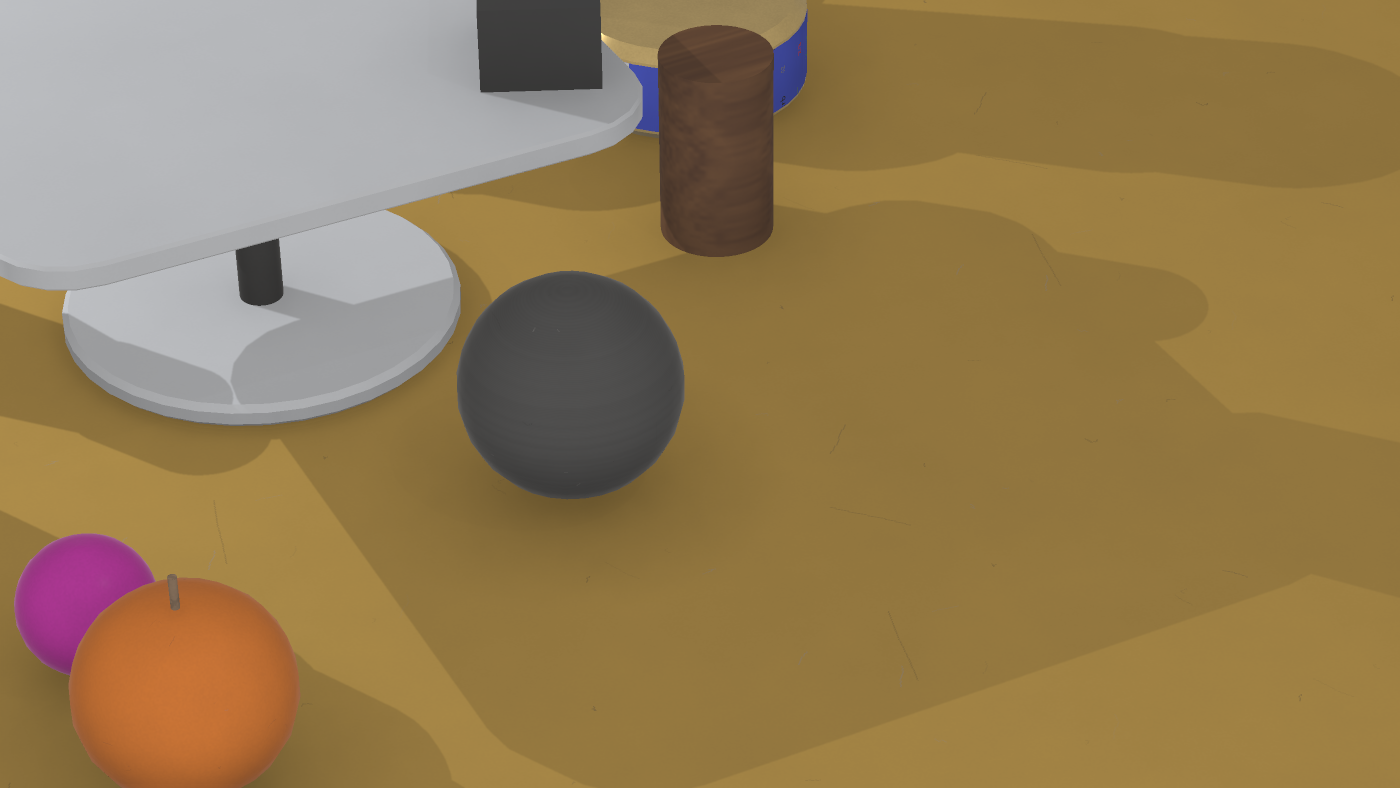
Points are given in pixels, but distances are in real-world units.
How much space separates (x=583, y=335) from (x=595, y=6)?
0.340 ft

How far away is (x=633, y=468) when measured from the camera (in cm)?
108.8

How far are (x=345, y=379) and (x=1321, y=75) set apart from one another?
37.8 centimetres

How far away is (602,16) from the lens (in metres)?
1.279

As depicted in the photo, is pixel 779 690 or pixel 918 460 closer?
pixel 779 690

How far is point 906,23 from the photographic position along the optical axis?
1.344m

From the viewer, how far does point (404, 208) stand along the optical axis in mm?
1245

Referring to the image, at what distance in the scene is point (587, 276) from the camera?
1092mm

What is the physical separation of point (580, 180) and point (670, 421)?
18.9cm

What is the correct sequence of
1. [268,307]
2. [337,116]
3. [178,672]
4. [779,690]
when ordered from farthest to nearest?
[268,307], [337,116], [779,690], [178,672]

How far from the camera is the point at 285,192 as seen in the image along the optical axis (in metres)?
1.076

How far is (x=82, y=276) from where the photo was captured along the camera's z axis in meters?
1.047

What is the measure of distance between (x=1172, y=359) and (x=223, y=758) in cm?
34.9

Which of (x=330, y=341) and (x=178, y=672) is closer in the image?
(x=178, y=672)

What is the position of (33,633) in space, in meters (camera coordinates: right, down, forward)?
(-0.182, 0.066, 1.027)

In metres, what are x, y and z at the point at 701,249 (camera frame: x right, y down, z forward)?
(0.000, -0.047, 1.218)

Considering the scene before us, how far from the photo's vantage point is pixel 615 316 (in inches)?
42.46

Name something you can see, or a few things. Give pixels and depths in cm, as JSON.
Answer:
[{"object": "ball", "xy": [73, 592], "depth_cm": 102.2}]
